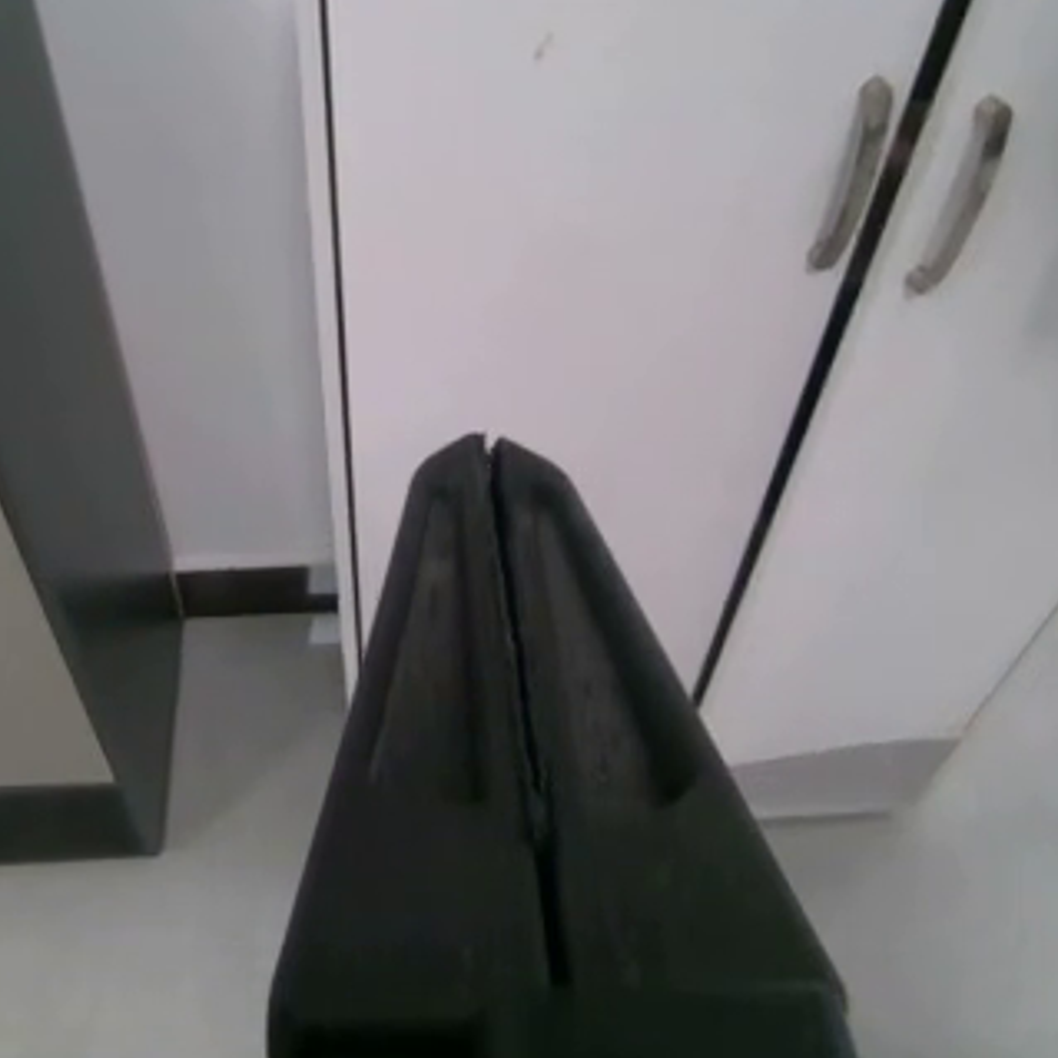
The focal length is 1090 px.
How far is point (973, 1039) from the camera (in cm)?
93.3
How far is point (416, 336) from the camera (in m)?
0.56
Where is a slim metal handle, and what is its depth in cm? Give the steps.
Pixel: (990, 114)
Edges: (926, 289), (1003, 102)
Size in the image = √((1003 - 926)² + (289 - 102)²) = 202 px
Physical size ≈ 9.7 cm
Depth = focal length × physical size / size in the image = 1090 × 9.7 / 202 = 52.3 cm
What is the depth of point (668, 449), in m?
0.64
